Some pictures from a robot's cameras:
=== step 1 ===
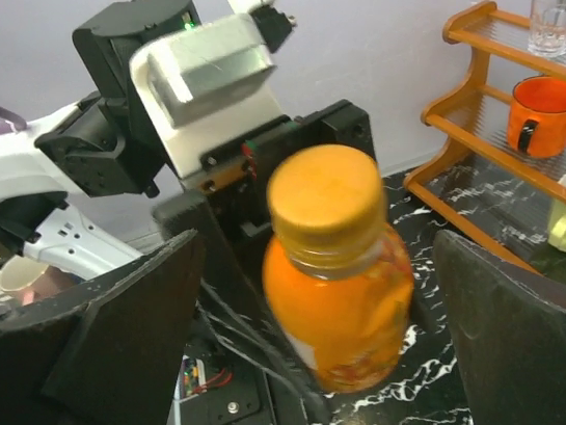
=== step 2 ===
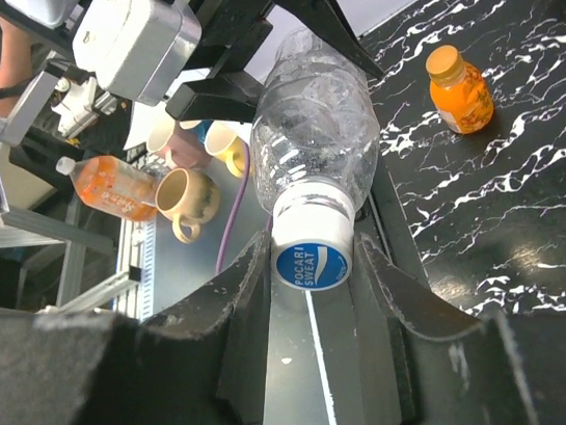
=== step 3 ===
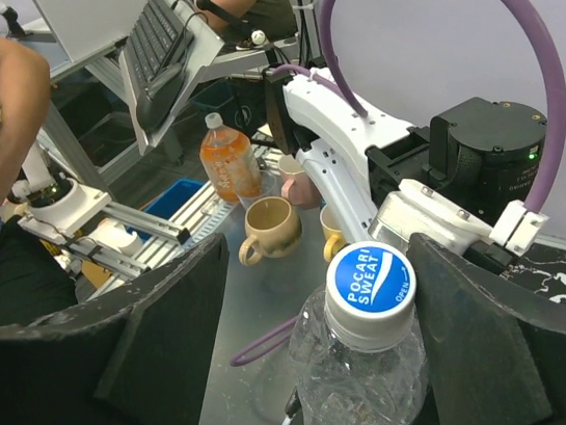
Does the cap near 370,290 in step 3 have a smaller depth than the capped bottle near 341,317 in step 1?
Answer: Yes
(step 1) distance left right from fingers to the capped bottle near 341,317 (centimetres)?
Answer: Right by 1.0 centimeters
